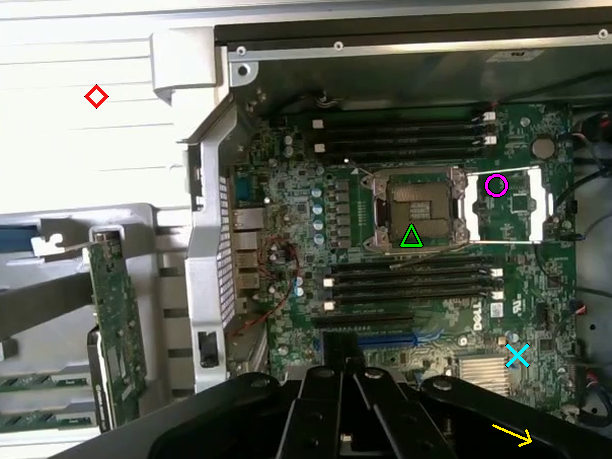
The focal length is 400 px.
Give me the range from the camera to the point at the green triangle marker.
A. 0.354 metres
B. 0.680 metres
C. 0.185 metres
A.
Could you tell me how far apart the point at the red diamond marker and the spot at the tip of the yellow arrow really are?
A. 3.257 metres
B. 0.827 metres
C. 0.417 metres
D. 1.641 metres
C.
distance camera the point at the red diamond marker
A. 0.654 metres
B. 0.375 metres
B.
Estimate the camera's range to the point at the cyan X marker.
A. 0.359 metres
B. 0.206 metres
A.
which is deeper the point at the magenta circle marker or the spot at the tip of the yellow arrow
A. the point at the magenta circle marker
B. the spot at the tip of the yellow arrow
A.
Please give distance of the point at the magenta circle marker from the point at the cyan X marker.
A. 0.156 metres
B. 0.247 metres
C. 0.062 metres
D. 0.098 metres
A.
